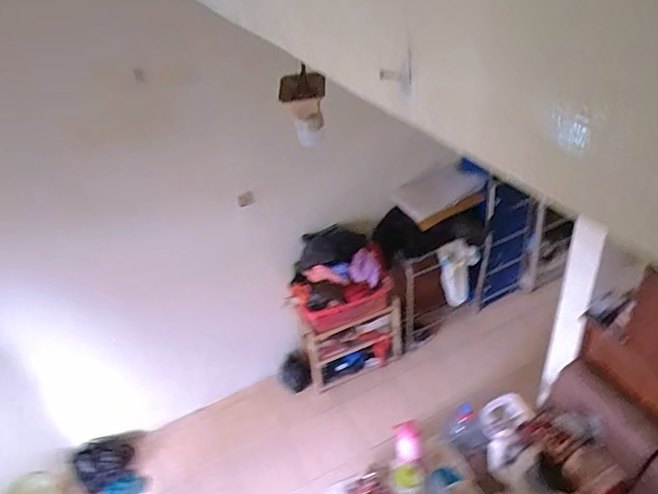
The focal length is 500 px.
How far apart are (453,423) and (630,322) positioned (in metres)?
0.938

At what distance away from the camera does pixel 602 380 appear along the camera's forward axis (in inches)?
84.73

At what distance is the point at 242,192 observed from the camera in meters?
2.367

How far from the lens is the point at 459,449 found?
7.790 feet

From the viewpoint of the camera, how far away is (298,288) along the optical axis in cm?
268.8

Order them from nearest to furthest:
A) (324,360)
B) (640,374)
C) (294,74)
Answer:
1. (294,74)
2. (640,374)
3. (324,360)

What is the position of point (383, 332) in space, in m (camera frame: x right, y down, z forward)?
(0.323, 0.500, 2.924)

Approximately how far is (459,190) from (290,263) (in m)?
1.036

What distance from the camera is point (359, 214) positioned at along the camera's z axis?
290.5 centimetres

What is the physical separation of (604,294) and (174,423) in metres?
2.229

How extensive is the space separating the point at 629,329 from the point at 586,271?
0.977 ft

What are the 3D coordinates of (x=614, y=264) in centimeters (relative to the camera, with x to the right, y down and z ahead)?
(120.6, 7.5, 204.3)

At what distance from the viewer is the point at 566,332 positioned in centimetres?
233.2

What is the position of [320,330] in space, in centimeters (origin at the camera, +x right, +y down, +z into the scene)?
(-4.4, 46.9, 280.1)

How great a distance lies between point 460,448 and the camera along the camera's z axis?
93.56 inches

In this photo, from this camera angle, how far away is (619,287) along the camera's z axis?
6.782ft

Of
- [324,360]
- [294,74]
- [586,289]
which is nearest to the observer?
[294,74]

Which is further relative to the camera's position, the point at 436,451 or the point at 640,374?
the point at 436,451

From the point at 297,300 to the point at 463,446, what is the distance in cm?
110.8

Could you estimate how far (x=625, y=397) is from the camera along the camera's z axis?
206.7cm

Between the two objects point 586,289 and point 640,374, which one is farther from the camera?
point 586,289

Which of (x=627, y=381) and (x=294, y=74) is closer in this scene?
(x=294, y=74)

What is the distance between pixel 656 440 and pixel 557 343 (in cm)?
55.6
